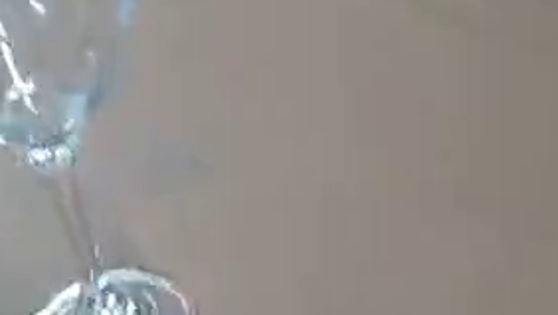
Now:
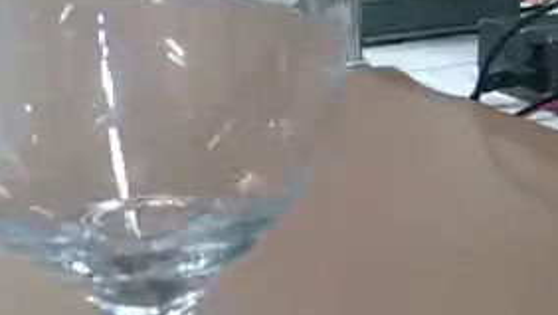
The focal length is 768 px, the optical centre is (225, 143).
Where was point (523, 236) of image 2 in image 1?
[372, 27]
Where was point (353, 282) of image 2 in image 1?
[237, 82]
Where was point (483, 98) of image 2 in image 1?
out of view
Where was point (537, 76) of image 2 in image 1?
out of view
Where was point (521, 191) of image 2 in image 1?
out of view
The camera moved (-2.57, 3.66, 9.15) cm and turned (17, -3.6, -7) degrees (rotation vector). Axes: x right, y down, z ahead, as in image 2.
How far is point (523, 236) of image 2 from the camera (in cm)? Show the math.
Match in image 1: (372, 27)
Lens distortion: small
Corrected for the turn = (372, 27) rotated by (-17, 3.6, 7) degrees = (423, 278)
Parallax in x = 423 - 523 = -100 px
Pixels from centre = 423 - 225 = 198 px
Depth = (focal length · move right - pixels from centre · move ahead) / parallax = (768 · (-2.57) - 198 · 9.15) / (-100) = (-1973.76 - 1811.7) / (-100) = -3785.46 / (-100) = 37.9 cm
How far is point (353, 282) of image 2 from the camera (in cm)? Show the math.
Match in image 1: (237, 82)
Lens distortion: small
Corrected for the turn = (237, 82) rotated by (-17, 3.6, 7) degrees = (280, 317)
Parallax in x = 280 - 353 = -73 px
Pixels from centre = 280 - 225 = 55 px
Depth = (focal length · move right - pixels from centre · move ahead) / parallax = (768 · (-2.57) - 55 · 9.15) / (-73) = (-1973.76 - 503.25) / (-73) = -2477.01 / (-73) = 33.9 cm
